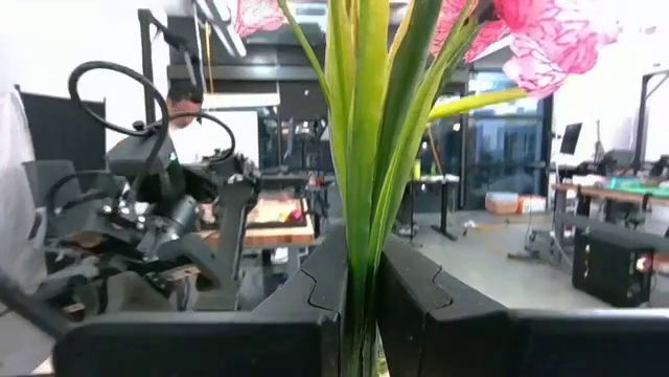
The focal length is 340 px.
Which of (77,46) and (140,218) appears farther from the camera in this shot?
(77,46)

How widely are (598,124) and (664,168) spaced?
44.71 inches

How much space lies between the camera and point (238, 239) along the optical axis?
63.9cm

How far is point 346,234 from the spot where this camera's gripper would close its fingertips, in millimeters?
17

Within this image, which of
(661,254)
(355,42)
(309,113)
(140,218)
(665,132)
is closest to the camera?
(355,42)

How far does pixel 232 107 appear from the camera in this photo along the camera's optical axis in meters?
4.878

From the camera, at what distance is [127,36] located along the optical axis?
3313 mm

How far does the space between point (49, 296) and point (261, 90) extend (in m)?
4.878

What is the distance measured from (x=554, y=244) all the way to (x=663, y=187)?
1147mm

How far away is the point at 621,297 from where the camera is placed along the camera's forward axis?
2.519 meters

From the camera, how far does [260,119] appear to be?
192.22 inches

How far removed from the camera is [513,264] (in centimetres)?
342.2

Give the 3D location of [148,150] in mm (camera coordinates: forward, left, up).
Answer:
(347, 188, 35)

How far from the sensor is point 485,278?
3122mm

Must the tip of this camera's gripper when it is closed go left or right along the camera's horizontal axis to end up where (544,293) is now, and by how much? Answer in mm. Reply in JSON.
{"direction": "right", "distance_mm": 1730}

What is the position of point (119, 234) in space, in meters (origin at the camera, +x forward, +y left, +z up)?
(0.312, 0.197, -0.046)

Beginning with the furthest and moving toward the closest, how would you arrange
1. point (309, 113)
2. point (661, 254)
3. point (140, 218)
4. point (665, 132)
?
point (309, 113), point (665, 132), point (661, 254), point (140, 218)

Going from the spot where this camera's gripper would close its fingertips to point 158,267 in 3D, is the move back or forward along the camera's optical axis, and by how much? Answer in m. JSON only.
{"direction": "forward", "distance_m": 0.207}

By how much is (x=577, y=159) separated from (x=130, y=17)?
4.845 m

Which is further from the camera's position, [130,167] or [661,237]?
[661,237]

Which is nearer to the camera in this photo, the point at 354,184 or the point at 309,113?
the point at 354,184

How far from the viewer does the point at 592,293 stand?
9.015ft

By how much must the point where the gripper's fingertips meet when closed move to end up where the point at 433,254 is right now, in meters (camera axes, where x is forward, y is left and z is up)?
(3.650, -1.108, -0.758)

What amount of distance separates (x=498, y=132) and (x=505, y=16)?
5580 millimetres

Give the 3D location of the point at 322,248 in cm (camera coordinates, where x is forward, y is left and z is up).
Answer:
(8.6, 0.3, -1.6)

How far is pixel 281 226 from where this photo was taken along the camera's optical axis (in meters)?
1.713

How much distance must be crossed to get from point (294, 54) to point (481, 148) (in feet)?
10.135
